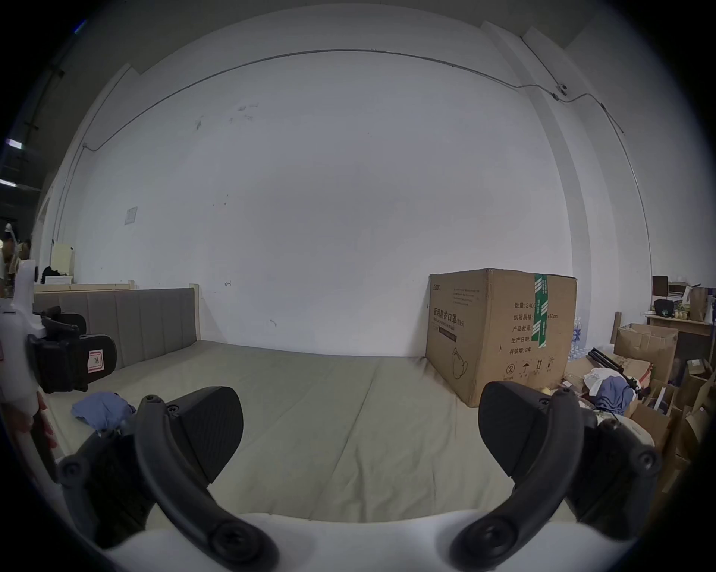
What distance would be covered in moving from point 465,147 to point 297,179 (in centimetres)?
119.5

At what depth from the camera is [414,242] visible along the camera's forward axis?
1201 mm

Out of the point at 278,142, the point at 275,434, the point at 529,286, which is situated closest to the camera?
the point at 275,434

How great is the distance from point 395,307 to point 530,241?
113.3 cm

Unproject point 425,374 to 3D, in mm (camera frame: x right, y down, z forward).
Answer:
(322, 418, 917)

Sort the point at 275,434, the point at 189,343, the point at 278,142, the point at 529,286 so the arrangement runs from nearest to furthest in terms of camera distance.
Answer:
the point at 275,434 → the point at 529,286 → the point at 189,343 → the point at 278,142

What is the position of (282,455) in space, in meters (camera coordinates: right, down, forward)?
(-0.178, 0.399, 0.374)

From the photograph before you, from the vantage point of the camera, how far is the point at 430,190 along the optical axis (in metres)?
1.191

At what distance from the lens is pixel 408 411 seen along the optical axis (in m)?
0.610

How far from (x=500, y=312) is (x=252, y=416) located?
851 millimetres

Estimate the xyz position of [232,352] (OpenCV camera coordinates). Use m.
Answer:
(-0.711, 0.376, 1.036)

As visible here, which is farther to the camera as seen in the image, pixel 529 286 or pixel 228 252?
pixel 228 252

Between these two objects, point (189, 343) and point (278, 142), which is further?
point (278, 142)

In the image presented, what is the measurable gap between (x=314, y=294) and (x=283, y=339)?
1.108 ft

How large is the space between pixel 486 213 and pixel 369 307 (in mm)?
989

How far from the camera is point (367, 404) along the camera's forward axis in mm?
656

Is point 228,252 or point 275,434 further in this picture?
point 228,252

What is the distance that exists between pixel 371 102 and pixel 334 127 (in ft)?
1.265

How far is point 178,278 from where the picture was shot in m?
1.187

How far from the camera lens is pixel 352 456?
40.2 centimetres

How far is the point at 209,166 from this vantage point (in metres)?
1.182

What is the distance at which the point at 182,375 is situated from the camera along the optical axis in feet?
2.119

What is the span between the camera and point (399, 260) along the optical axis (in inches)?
47.41
